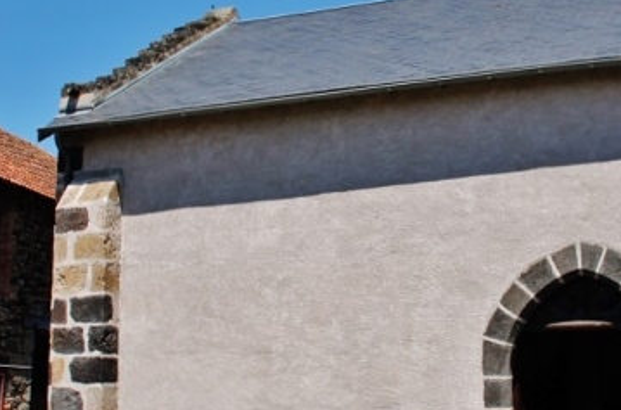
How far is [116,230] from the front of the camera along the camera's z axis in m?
12.9

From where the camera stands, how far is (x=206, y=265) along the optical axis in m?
12.4

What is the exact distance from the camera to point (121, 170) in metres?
13.1

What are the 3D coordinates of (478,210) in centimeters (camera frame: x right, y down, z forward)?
(175, 5, 1112)

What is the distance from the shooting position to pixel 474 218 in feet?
36.5

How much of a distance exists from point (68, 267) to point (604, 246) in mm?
6229

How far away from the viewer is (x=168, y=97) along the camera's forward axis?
13053mm

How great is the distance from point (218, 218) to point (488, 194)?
10.5 feet

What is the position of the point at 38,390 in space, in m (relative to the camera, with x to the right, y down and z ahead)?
(-4.20, 2.88, 17.05)

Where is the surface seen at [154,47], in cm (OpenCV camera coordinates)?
(-209, -212, 1475)

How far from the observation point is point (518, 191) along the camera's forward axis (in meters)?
11.0

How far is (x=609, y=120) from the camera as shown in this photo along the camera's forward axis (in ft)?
35.2

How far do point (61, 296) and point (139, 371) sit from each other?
1.31m

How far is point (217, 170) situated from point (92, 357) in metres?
2.56

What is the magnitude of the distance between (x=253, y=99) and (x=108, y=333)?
3.18 meters

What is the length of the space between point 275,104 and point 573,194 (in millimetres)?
3469

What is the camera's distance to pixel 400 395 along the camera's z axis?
11095 millimetres

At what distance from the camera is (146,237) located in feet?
42.0
